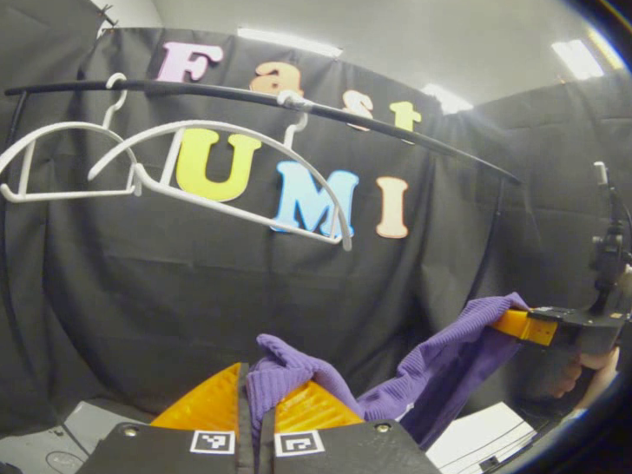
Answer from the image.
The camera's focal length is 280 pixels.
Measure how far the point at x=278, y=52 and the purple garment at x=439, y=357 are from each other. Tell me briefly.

About 141.9 cm apart.

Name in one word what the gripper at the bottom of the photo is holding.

Garment

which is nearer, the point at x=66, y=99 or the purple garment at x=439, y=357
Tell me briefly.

The purple garment at x=439, y=357 is closer.

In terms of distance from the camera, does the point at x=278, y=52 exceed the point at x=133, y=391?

yes

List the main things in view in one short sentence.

There are white hangers on a black rail, colourful letters on a dark curtain, a purple garment, and two grippers with orange fingers.

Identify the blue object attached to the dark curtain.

A letter M

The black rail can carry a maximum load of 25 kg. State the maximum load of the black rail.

25 kg

